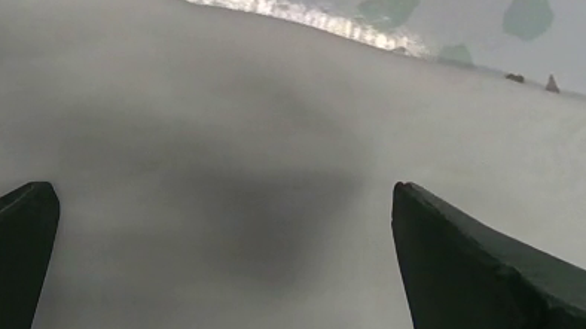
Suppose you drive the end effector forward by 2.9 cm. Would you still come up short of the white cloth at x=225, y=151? no
